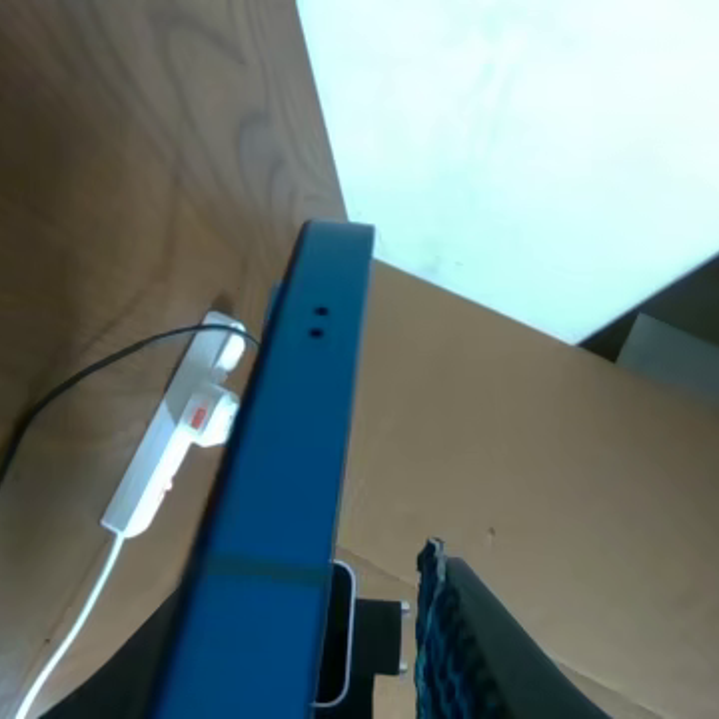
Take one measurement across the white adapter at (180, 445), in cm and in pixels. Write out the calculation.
Physical size ≈ 19.6 cm
Edges: (135, 536), (235, 336)
Size in the image = sqrt((235 - 135)^2 + (536 - 336)^2) = 224 px
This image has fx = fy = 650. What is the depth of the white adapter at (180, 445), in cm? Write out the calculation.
Depth = focal length * physical size / size in the image = 650 * 19.6 / 224 = 56.9 cm
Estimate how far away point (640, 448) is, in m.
0.880
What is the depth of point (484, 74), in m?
0.434
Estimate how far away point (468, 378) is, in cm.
93.2
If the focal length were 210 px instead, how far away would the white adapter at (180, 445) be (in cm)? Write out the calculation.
Depth = focal length * physical size / size in the image = 210 * 19.6 / 224 = 18.4 cm
